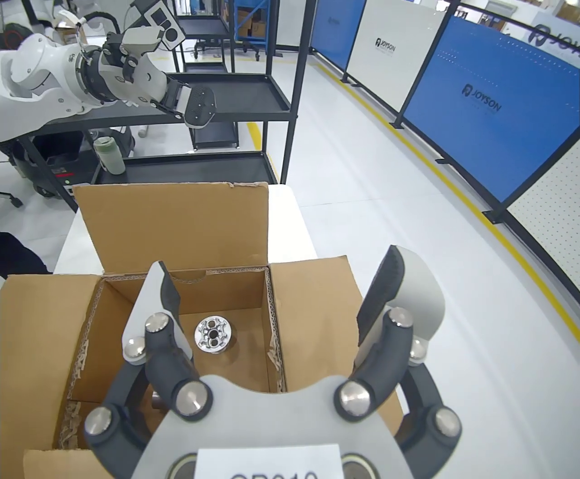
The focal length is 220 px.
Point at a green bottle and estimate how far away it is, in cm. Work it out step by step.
Pixel: (108, 154)
Endpoints: (101, 137), (118, 174)
Size in the image = √((118 − 101)² + (174 − 137)²) = 41 px
Physical size ≈ 16.4 cm
Distance from the camera = focal length × physical size ÷ size in the image = 220 × 16.4 ÷ 41 = 88.0 cm
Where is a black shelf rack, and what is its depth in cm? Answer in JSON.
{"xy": [235, 94], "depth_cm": 73.9}
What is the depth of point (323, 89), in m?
2.761
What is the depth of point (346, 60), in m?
2.822
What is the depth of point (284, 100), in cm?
71.2
